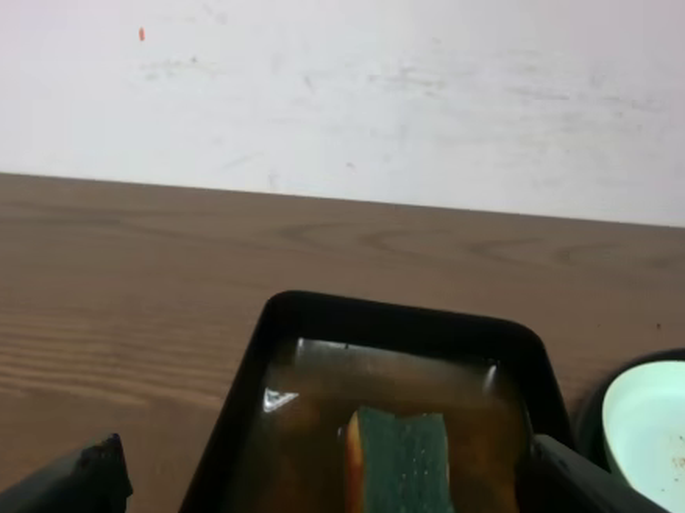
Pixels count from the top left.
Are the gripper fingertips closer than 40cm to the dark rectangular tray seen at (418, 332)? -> Yes
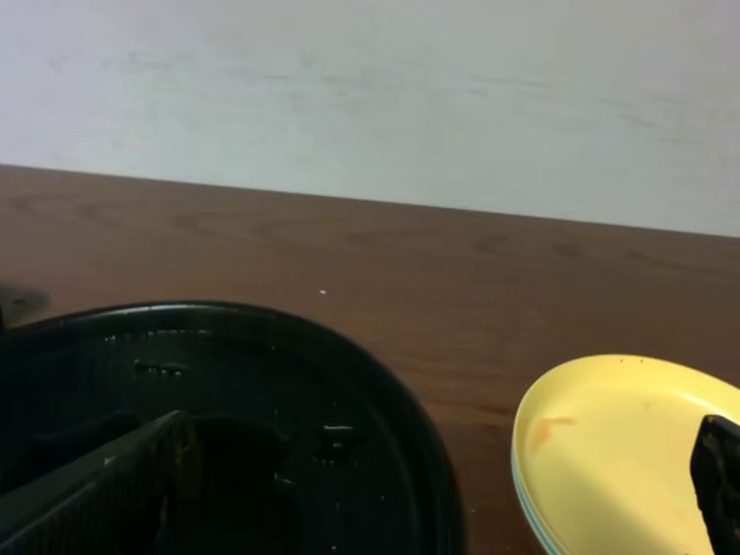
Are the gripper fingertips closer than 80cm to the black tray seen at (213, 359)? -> Yes
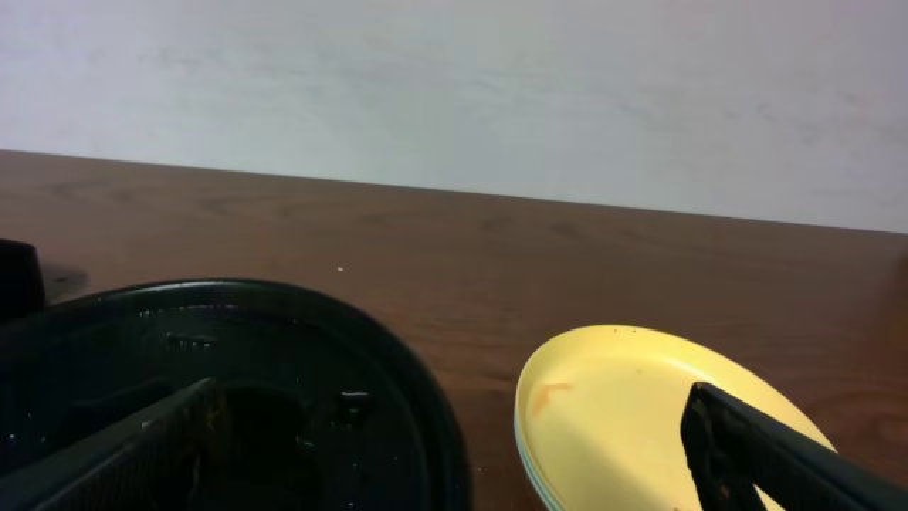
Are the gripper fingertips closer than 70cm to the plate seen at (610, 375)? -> Yes
